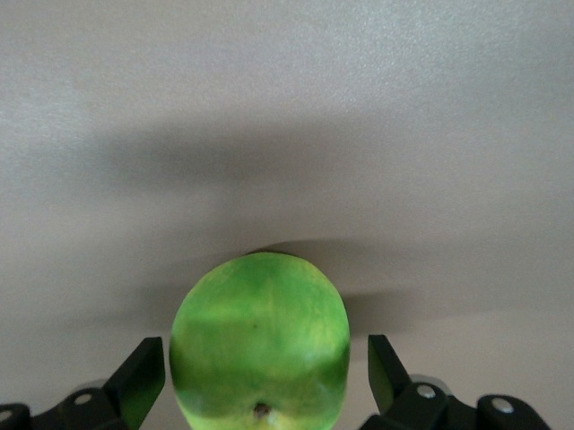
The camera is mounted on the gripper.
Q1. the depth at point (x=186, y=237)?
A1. 17.6 cm.

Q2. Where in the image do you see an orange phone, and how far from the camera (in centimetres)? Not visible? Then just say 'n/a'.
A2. n/a

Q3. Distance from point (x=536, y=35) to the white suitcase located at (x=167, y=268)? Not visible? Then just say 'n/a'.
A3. n/a

